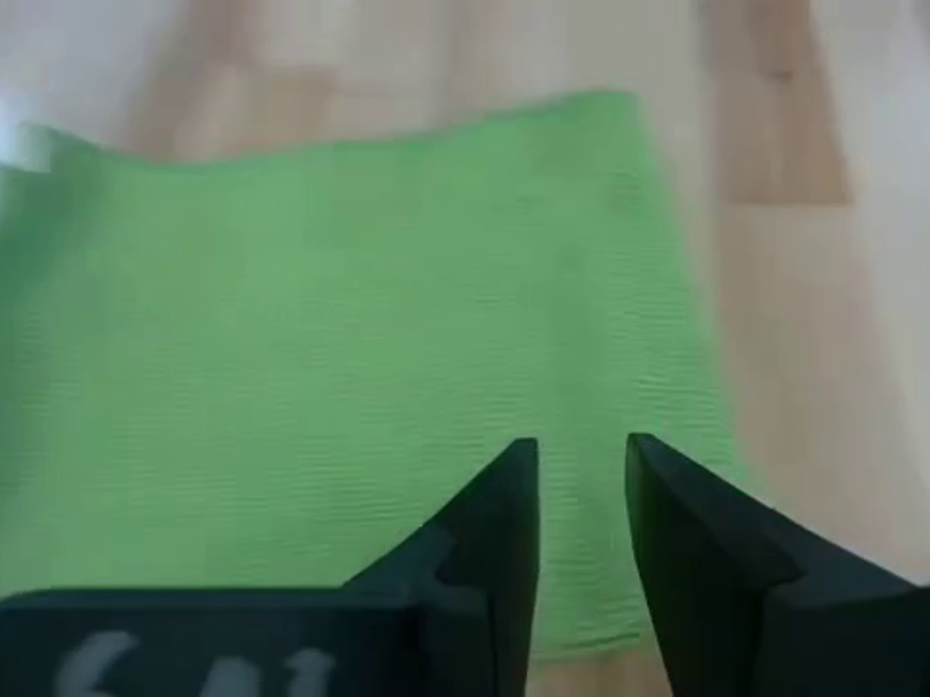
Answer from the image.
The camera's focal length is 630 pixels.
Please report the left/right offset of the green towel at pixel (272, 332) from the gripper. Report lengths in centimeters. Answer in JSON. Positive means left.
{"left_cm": 8.3}
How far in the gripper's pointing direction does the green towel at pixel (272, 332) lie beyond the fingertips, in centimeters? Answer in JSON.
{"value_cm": 7.7}
